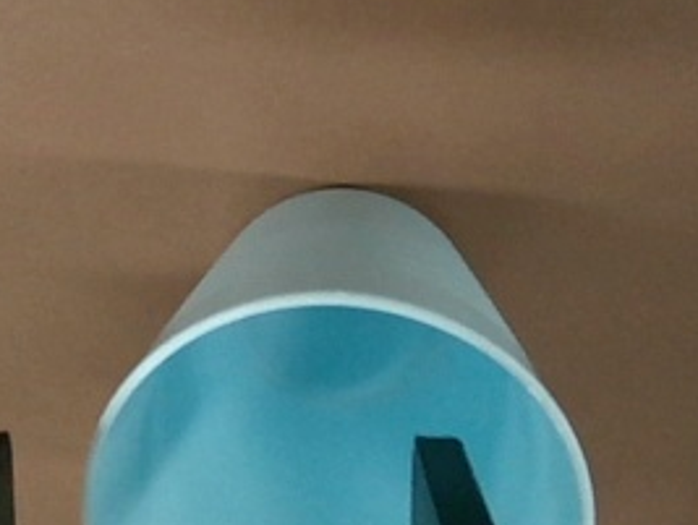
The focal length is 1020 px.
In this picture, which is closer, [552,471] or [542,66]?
[552,471]

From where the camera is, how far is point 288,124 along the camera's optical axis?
0.722 ft

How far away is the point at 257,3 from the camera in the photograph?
210mm

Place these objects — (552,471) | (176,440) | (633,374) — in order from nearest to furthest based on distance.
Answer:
(552,471) < (176,440) < (633,374)

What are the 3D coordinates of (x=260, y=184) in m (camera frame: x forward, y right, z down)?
(0.225, -0.020, -0.018)

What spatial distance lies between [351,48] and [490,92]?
31mm

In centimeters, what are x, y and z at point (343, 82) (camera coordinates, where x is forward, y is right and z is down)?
(21.7, -0.1, -3.9)

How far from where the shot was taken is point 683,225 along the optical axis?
9.00 inches

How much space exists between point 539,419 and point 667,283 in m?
0.074

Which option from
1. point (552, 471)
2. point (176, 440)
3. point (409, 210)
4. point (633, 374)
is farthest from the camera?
point (633, 374)

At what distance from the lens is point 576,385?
24.3 centimetres

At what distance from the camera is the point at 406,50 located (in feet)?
0.703

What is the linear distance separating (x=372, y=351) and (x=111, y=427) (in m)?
0.095

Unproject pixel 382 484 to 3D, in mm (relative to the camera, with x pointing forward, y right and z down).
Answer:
(220, 7, 46)

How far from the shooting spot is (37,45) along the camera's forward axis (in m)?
0.213

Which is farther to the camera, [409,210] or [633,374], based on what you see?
[633,374]

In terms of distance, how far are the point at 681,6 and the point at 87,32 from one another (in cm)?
12.6

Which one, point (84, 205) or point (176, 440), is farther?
point (84, 205)

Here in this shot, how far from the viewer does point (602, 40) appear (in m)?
0.214

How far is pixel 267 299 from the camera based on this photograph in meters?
0.148

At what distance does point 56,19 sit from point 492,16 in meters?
0.094

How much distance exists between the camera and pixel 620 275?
0.233 m

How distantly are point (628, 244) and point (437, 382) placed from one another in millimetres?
52
